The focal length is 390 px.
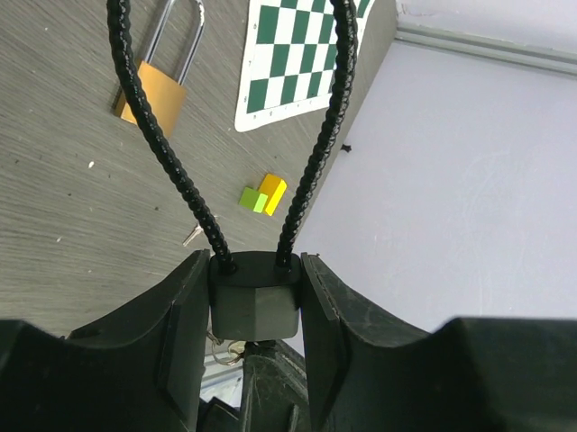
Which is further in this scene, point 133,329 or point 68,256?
point 68,256

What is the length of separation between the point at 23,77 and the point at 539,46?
834 millimetres

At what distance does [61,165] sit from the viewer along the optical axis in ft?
0.856

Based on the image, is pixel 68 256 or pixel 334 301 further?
pixel 68 256

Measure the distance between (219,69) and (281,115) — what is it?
6.13 inches

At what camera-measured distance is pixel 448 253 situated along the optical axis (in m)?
0.733

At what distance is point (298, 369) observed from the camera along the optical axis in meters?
0.170

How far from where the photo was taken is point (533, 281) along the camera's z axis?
68.7cm

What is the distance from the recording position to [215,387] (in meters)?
0.673

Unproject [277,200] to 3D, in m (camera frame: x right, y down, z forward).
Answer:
(-0.017, -0.022, 0.544)

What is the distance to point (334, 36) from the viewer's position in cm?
57.0

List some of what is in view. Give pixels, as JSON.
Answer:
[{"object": "black cable lock", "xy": [255, 310]}, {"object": "key ring", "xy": [233, 347]}]

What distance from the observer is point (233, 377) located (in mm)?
727

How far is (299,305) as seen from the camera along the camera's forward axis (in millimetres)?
130

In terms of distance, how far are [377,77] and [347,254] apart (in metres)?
0.382

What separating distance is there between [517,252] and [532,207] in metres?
0.085

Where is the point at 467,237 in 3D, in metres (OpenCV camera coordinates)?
(0.323, 0.039, 0.730)

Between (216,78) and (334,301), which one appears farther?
(216,78)
